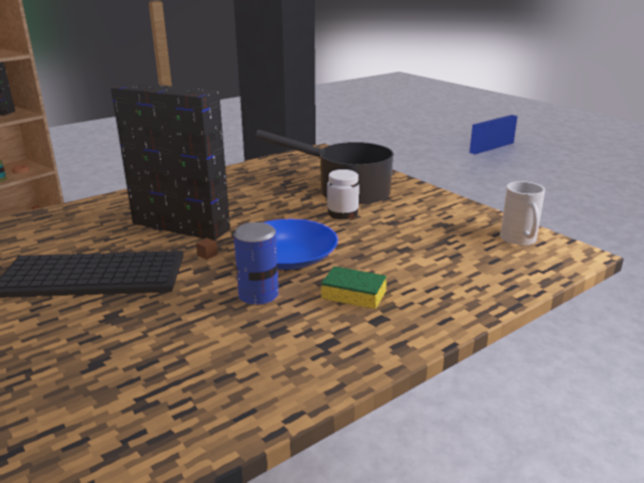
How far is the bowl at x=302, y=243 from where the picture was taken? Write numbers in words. one hundred sixteen centimetres
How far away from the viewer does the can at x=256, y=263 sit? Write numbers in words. ninety-three centimetres
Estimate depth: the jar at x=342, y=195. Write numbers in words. one hundred twenty-three centimetres
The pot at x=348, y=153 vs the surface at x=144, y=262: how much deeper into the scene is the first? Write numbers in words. thirty-nine centimetres
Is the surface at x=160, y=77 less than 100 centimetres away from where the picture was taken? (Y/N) N
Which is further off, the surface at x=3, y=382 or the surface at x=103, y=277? the surface at x=103, y=277
